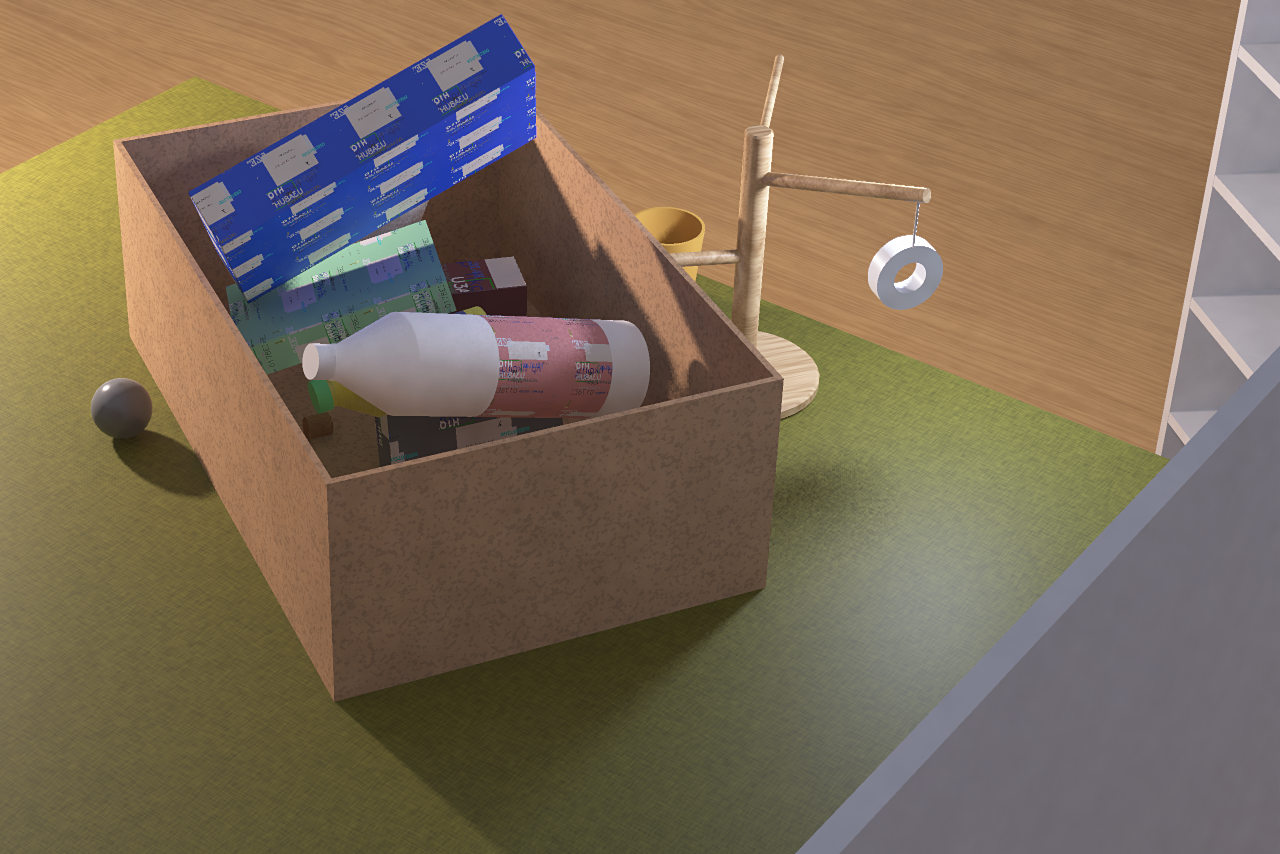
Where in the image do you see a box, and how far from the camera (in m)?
(371, 159), 2.141 m

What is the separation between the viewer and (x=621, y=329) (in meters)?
2.256

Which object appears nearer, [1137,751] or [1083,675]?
[1083,675]

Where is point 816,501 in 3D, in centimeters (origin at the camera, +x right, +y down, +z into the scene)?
(16.3, 6.9, 235.4)

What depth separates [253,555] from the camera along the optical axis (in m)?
2.248

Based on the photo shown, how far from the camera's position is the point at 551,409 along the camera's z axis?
221.9cm

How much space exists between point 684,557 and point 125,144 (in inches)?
27.06

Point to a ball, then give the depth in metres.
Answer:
(121,408), 2.354 metres

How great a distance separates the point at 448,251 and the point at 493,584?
0.628m

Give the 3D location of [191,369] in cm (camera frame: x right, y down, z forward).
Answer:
(-40.7, -5.2, 231.5)

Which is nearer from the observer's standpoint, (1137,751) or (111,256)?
(1137,751)

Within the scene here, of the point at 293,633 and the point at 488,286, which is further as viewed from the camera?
the point at 488,286

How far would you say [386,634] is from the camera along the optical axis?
2.080 meters

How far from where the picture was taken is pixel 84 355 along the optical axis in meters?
2.505

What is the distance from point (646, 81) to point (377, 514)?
258.1cm

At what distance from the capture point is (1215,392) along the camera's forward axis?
3342 millimetres

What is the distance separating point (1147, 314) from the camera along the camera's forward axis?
12.831ft

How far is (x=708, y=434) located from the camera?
83.34 inches

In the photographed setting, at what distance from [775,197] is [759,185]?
179.9 centimetres
